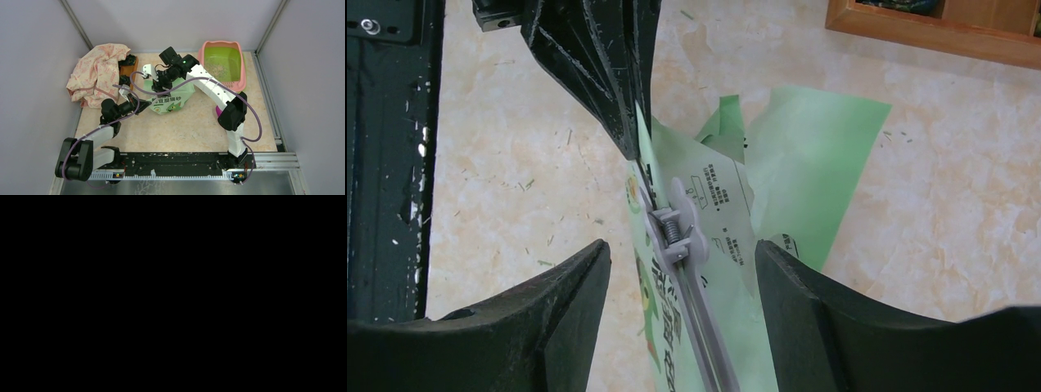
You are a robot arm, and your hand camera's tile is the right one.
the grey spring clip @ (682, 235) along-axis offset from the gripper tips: 0.5 in
